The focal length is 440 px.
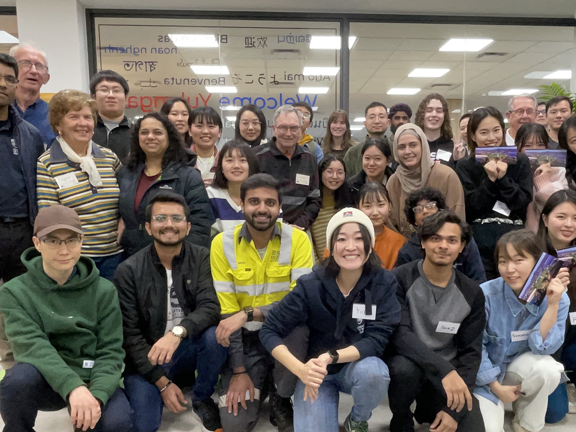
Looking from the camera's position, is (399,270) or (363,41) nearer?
(399,270)

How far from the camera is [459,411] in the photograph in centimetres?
212

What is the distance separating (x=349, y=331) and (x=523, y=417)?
1072mm

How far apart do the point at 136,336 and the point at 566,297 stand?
2363mm

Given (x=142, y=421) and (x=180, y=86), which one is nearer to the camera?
(x=142, y=421)

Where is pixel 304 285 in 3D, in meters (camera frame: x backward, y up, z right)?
(-2.29, -0.36, 0.09)

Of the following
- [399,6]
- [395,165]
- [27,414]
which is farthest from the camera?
[399,6]

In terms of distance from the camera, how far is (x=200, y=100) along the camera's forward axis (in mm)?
6265

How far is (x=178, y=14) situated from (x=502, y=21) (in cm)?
443

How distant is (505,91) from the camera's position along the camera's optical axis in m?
7.59

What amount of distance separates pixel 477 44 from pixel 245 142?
15.3 ft

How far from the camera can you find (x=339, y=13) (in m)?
5.92

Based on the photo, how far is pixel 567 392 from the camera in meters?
2.57

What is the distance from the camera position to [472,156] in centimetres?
307

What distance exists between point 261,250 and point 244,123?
1.41 meters

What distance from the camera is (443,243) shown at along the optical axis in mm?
2238

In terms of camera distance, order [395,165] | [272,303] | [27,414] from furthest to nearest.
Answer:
[395,165] > [272,303] > [27,414]

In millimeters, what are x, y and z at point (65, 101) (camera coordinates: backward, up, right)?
(-2623, 658, -1278)

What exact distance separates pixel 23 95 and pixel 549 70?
23.1 feet

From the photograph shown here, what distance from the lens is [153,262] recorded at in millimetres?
2525

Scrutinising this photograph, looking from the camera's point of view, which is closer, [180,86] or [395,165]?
[395,165]

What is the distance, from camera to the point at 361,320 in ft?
7.47

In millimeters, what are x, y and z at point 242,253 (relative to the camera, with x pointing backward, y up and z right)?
(-2551, -216, -256)
